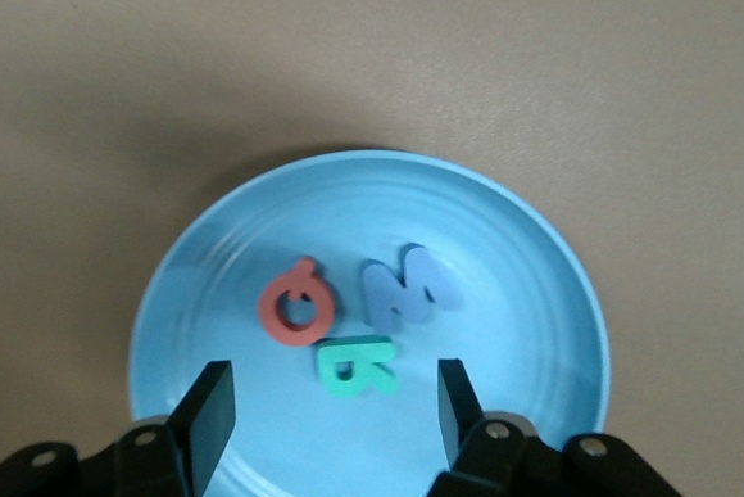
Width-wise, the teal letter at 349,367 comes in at three centimetres.
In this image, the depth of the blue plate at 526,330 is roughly twenty-two centimetres.
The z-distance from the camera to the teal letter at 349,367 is twenty-two centimetres.
